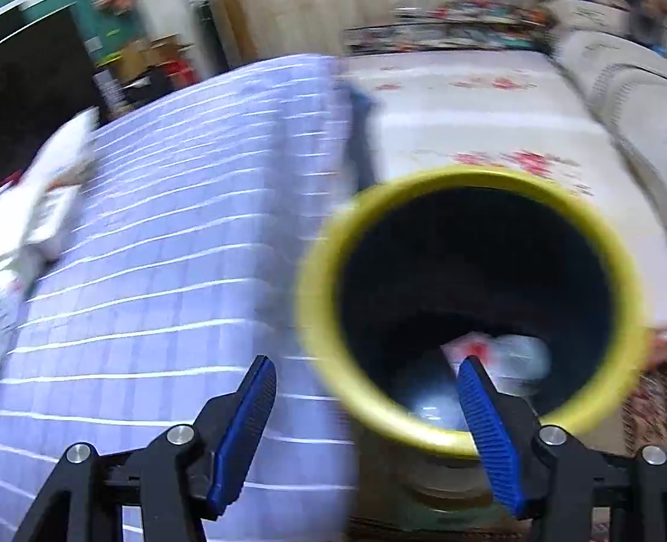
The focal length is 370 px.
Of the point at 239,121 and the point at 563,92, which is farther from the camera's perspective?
the point at 563,92

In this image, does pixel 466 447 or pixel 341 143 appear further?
pixel 341 143

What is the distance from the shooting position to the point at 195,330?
18.9 cm

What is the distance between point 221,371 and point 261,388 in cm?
7.4

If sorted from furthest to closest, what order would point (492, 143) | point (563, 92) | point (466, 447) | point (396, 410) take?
1. point (563, 92)
2. point (492, 143)
3. point (396, 410)
4. point (466, 447)

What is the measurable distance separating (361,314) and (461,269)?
109 millimetres

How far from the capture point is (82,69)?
1.448 metres

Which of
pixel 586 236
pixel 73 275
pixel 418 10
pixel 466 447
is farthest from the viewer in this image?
pixel 418 10

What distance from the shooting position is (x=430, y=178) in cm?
28.4

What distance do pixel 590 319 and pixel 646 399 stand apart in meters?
0.751

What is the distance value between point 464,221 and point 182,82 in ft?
7.716

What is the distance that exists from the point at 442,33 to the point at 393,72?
0.580m

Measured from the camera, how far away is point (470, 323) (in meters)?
0.383

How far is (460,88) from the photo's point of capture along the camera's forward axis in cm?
145.1

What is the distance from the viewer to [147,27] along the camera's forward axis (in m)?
1.872

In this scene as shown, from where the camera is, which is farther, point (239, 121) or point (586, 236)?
point (239, 121)

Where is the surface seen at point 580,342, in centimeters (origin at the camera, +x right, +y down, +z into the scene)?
(19.7, 5.8, 24.3)

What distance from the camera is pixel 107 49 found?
1733 millimetres

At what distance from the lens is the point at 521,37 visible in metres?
1.713

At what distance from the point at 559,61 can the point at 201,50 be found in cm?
216.0

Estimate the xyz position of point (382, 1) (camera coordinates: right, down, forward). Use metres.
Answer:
(0.302, -1.922, 2.093)

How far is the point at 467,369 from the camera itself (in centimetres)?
10.5

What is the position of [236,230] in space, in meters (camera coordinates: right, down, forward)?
(-0.063, -0.026, 0.233)
